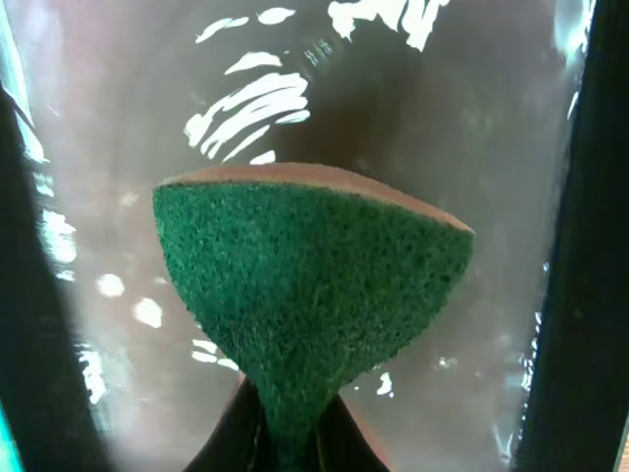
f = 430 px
camera range to the spot at [324, 22]: 12.2 centimetres
the spot at [160, 303] observed depth: 15.7 centimetres
nearest pick (the spot at [489, 206], the spot at [342, 355]): The spot at [342, 355]
